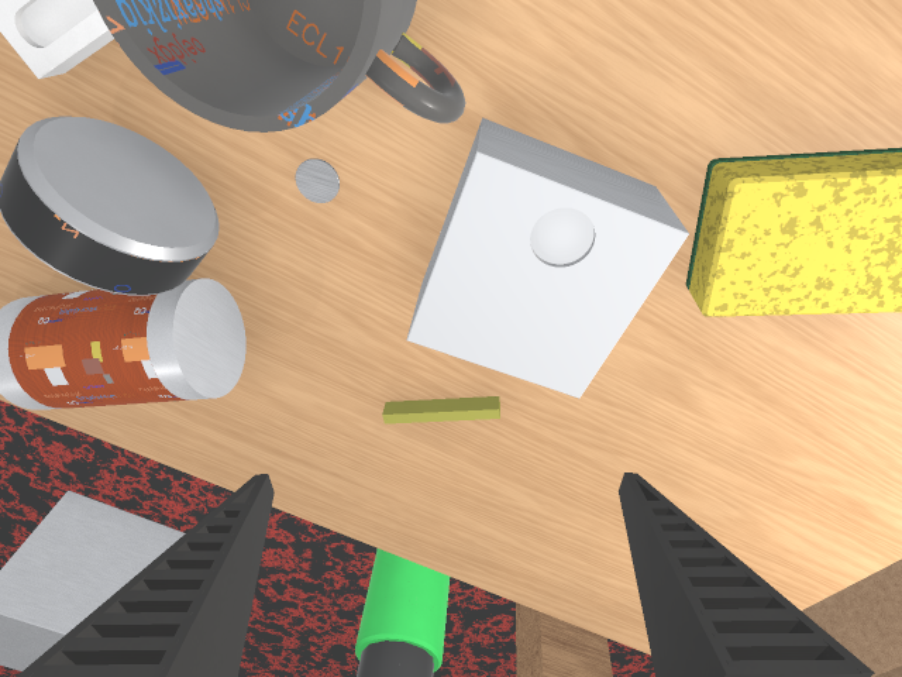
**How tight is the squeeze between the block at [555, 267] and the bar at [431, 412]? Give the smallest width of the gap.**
0.062m

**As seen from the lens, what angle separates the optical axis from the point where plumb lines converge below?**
35 deg

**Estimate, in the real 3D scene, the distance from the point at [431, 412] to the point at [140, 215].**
0.200m

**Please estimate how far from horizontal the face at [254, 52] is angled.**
88 deg

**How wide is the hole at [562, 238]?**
0.027m

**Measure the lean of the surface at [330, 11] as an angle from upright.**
90 deg

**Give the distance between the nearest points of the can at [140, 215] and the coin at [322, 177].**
0.044m

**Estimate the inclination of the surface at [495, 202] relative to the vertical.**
90 deg

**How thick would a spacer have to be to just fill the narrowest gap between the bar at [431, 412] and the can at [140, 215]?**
0.146m

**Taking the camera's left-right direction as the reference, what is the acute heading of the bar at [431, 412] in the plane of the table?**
8 deg

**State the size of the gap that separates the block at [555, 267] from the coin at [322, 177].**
0.059m

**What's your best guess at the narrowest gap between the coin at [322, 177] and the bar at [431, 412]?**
0.144m

